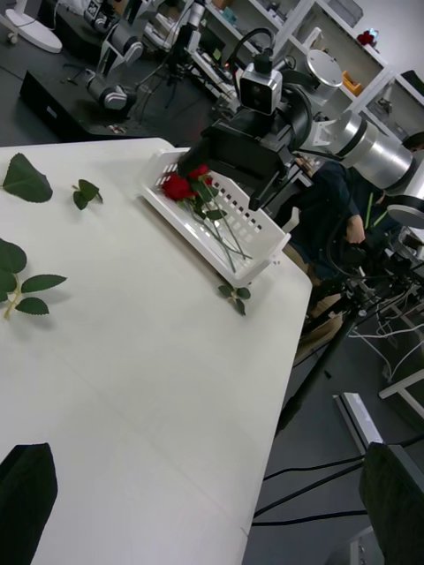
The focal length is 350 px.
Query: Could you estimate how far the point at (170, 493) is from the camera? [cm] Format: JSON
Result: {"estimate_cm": 42.8}
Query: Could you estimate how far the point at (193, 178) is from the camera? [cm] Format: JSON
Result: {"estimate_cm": 88.8}
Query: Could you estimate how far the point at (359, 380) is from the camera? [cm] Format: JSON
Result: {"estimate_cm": 263.2}
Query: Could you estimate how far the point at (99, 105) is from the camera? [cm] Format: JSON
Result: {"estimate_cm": 243.5}
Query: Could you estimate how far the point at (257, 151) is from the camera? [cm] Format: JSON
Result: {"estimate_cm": 41.2}
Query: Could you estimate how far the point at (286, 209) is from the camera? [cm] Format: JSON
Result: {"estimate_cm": 195.4}
